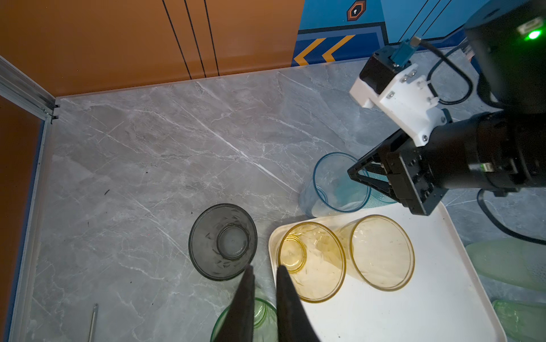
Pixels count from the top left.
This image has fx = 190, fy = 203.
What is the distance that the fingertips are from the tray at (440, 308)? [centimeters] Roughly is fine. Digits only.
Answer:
45
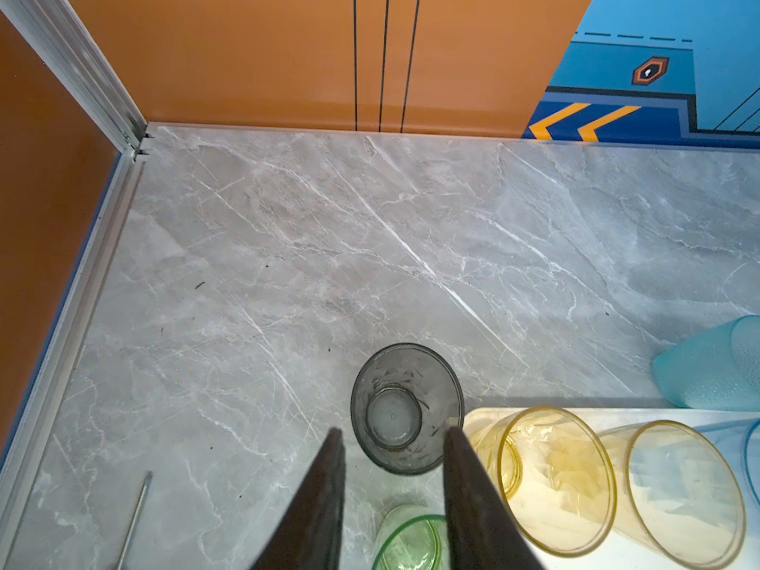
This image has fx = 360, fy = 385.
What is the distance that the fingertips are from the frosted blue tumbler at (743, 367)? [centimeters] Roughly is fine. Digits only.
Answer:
39
